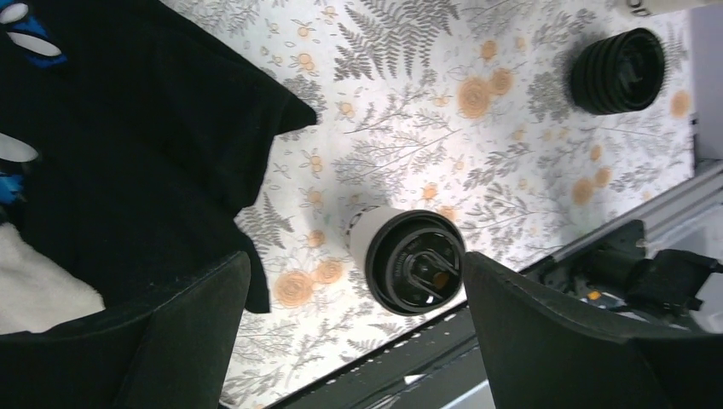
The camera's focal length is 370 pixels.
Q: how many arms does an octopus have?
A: eight
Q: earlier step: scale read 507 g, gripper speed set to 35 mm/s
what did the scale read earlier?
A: 507 g
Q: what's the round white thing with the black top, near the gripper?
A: a cup with a black lid
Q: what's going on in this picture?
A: a gripper's dark fingers are over a table with a leafy floral covering, where there's a lidded cup, a black ribbed round object and some dark fabric.
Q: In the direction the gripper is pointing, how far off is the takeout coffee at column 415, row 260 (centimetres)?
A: 7.1 cm
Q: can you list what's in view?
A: lidded cup, black ribbed round object, dark cloth, patterned table covering, gripper fingers
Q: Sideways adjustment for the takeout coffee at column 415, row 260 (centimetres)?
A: 4.3 cm right
